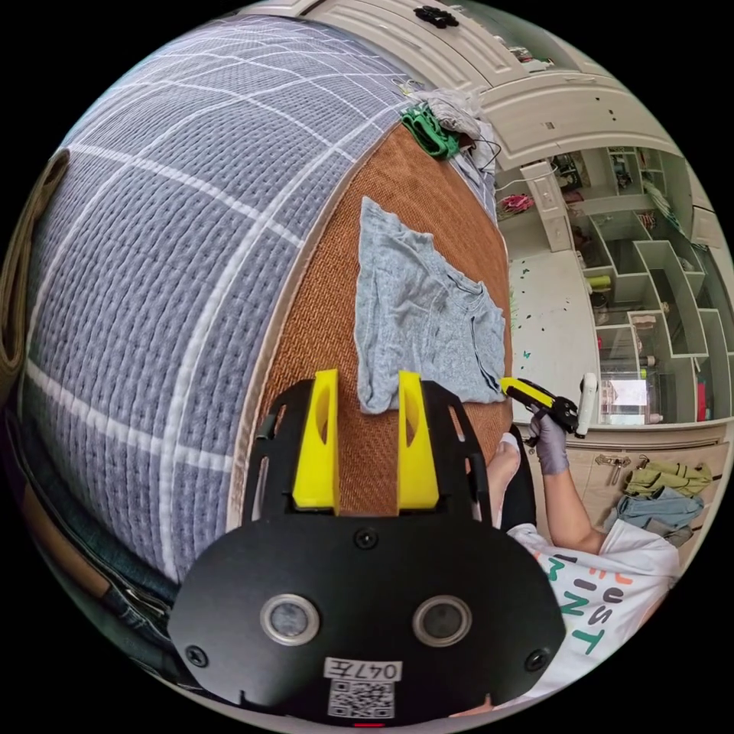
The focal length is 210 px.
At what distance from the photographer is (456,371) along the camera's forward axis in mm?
606

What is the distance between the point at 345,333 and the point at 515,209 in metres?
2.93

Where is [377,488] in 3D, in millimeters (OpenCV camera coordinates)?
(14, 231, 405)

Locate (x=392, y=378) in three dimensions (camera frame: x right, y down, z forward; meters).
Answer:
(0.042, 0.007, 0.403)

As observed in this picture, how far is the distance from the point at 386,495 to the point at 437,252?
0.68 meters

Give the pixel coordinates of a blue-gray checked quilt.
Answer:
[153,267]

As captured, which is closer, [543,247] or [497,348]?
[497,348]

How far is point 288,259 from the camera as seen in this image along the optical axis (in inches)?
11.90

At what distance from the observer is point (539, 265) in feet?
7.99

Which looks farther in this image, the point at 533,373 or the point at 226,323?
the point at 533,373

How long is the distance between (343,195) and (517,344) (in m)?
3.10

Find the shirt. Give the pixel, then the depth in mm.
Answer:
(428, 321), 532 mm

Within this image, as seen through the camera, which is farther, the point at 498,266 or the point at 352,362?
the point at 498,266

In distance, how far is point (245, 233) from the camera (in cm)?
25.2

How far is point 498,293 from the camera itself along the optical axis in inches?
40.63

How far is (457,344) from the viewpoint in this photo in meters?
0.64

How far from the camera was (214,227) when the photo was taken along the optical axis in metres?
0.22

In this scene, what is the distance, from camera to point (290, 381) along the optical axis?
1.002 feet

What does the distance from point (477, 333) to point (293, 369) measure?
69.1 centimetres
